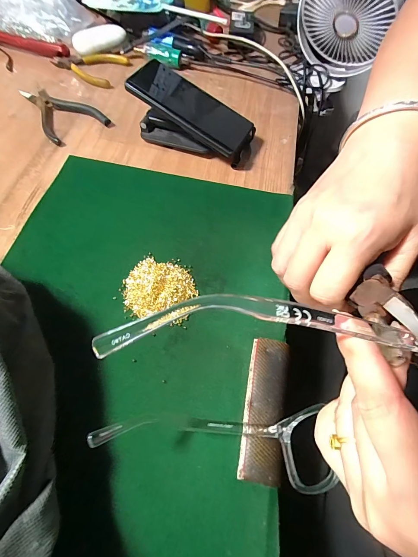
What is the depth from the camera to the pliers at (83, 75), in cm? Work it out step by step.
Opposite edges: (52, 64), (132, 64)
Actual size across the line of sight ~ 13.6 cm
Size in the image = 132 - 52 = 80 px
Focal length ~ 280 px
Depth = focal length * actual size / size in the image = 280 * 13.6 / 80 = 47.6 cm
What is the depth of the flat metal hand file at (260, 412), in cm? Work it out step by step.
Opposite edges: (267, 338), (258, 483)
Actual size across the line of sight ~ 13.1 cm
Size in the image = sqrt((267 - 258)**2 + (483 - 338)**2) = 145 px
Depth = focal length * actual size / size in the image = 280 * 13.1 / 145 = 25.3 cm
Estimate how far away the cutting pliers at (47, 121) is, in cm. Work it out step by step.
Opposite edges: (19, 94), (111, 124)
Actual size across the line of sight ~ 14.5 cm
Size in the image = sqrt((111 - 19)**2 + (124 - 94)**2) = 97 px
Depth = focal length * actual size / size in the image = 280 * 14.5 / 97 = 41.9 cm
